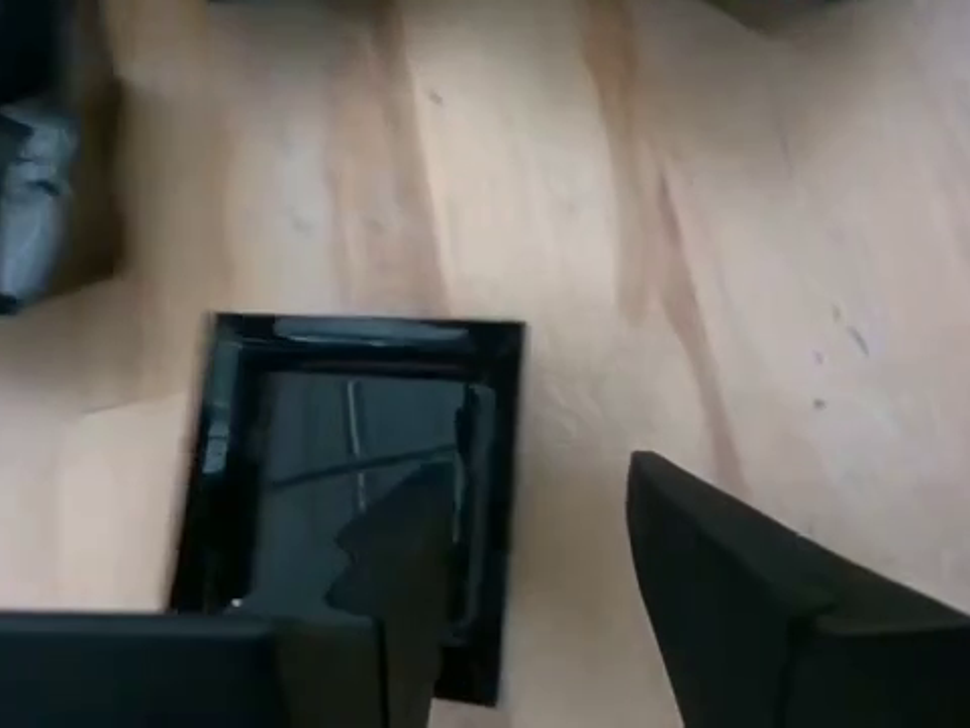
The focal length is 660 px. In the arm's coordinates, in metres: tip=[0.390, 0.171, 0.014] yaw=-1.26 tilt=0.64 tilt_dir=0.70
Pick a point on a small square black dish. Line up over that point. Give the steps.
Small square black dish: pixel (350, 403)
Spot straight below the gripper: (548, 484)
Gap right in the image ≈ -0.031 m
Gap up in the image ≈ 0.013 m
Image right, in the arm's axes = (cos(yaw), sin(yaw)) = (cos(-1.26), sin(-1.26)) = (0.306, -0.952)
Image up, in the arm's axes = (-sin(yaw), cos(yaw)) = (0.952, 0.306)
Move = gap right · image right + gap up · image up = -0.031 · (0.306, -0.952) + 0.013 · (0.952, 0.306) = (0.003, 0.033) m
New position = tip + move = (0.390, 0.171) + (0.003, 0.033) = (0.393, 0.204) m
Distance to move = √(0.003² + 0.033²) = 0.033 m
Lined up before moving (within 0.02 m)? 0.033 ≥ 0.02, so no
